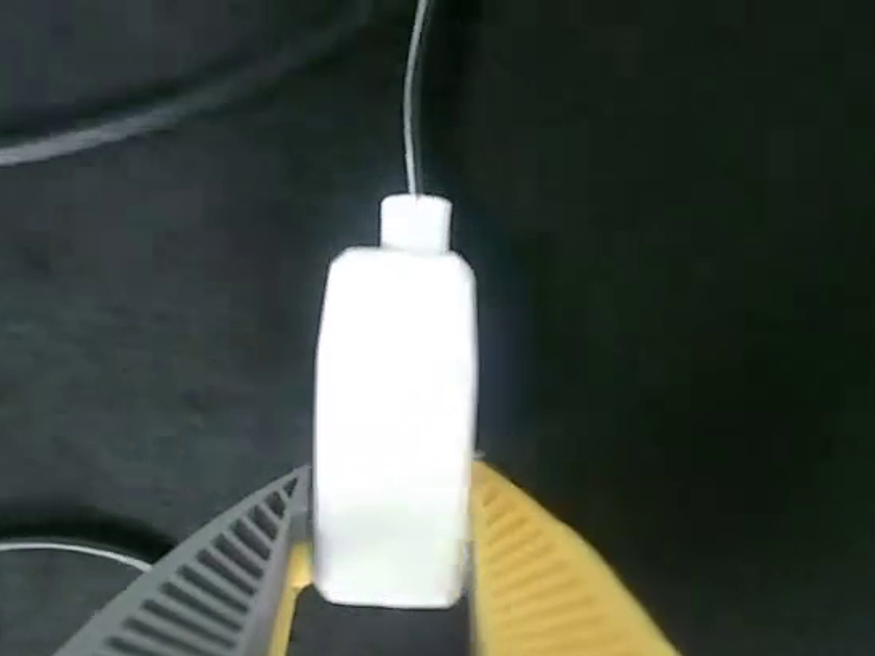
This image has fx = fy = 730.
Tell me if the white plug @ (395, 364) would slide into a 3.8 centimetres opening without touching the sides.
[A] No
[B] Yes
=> [B] Yes
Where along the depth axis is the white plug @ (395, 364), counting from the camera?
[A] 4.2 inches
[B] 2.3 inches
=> [A] 4.2 inches
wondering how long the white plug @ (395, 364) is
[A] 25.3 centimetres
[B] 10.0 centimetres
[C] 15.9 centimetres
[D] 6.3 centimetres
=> [D] 6.3 centimetres
